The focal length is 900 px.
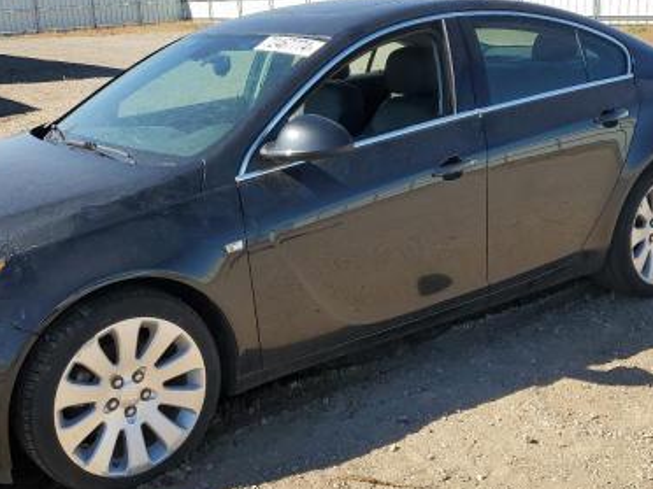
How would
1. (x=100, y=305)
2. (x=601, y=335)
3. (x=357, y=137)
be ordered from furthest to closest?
(x=601, y=335) → (x=357, y=137) → (x=100, y=305)

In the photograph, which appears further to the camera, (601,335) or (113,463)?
(601,335)

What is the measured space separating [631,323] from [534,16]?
1.62 metres

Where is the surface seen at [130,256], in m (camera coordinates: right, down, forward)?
(-0.69, 0.04, 3.11)

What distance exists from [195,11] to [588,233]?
126 feet

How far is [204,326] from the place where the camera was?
3.32 meters

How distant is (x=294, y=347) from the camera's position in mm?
3627

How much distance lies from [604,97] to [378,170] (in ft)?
4.95

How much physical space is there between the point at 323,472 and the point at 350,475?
4.0 inches

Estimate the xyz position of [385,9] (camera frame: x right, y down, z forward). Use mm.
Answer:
(263, -1068, 4127)

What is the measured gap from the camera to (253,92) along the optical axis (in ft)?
12.4

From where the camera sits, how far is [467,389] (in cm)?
401

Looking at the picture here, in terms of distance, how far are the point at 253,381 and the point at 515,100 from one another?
5.95 feet

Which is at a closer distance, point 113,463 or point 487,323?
point 113,463

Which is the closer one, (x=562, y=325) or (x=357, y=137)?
(x=357, y=137)

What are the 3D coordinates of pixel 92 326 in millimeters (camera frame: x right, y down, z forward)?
(-801, 282, 3021)

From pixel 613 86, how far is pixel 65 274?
3006mm

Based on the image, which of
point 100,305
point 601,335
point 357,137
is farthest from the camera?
point 601,335

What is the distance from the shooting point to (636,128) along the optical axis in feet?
15.3

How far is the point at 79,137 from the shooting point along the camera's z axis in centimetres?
408

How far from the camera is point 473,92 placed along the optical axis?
13.5 feet

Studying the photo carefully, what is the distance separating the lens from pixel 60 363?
2970 mm

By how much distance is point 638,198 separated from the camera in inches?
187
